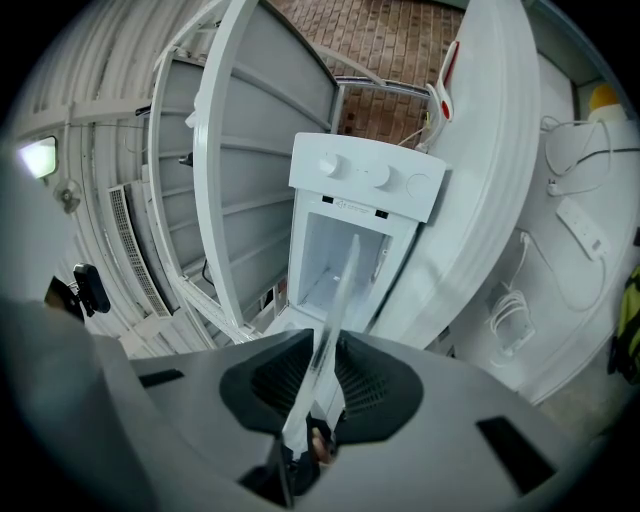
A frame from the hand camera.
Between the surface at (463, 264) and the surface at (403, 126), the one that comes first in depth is the surface at (463, 264).
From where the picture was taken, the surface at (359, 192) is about 226 millimeters away.
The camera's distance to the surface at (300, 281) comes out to 401 millimeters.
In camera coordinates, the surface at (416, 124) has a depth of 512 millimeters.
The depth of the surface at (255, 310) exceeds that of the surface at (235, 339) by 117 millimeters.
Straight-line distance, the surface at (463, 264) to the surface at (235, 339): 650 millimeters.
